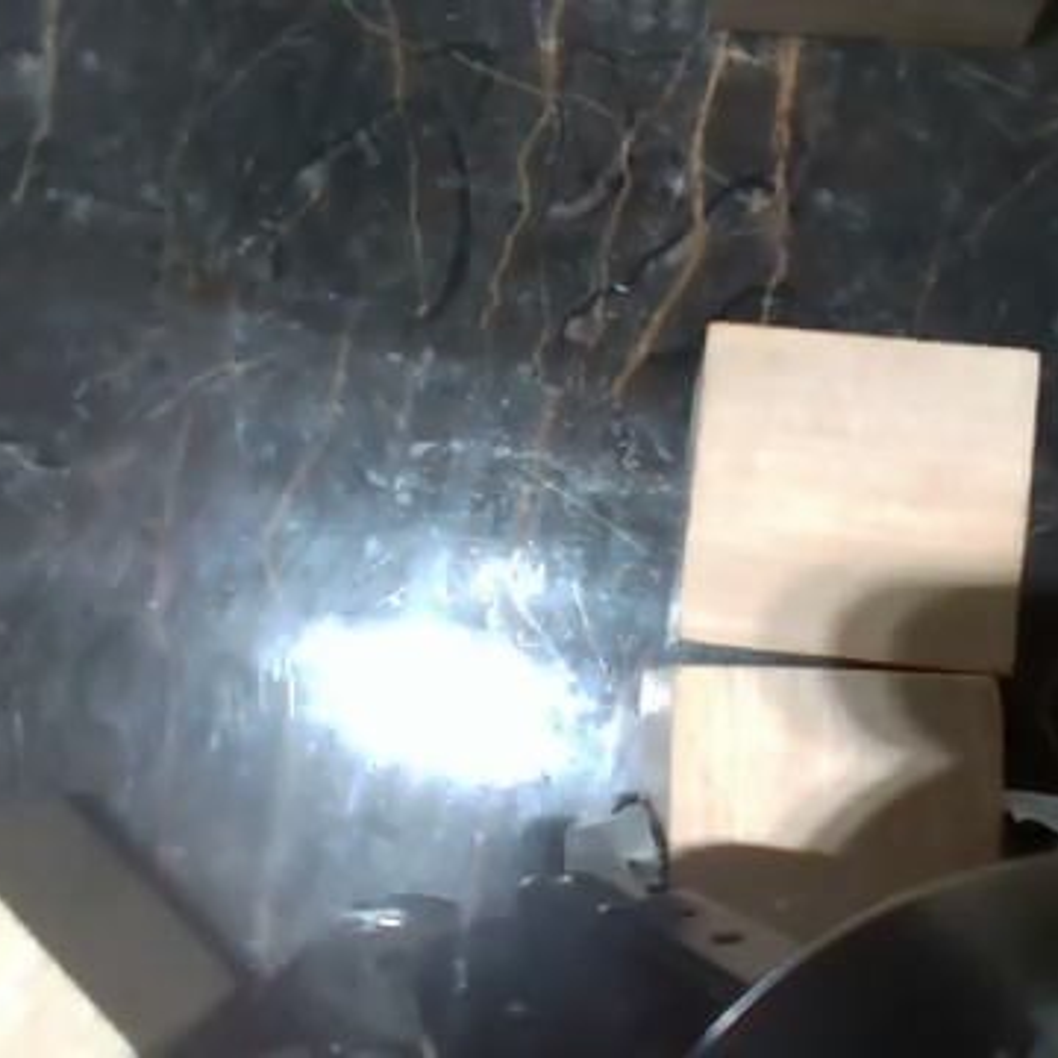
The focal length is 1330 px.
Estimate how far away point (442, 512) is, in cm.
25.1
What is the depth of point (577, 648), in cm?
24.7
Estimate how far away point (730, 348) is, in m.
0.20
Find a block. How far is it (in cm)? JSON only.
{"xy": [862, 483], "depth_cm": 19.9}
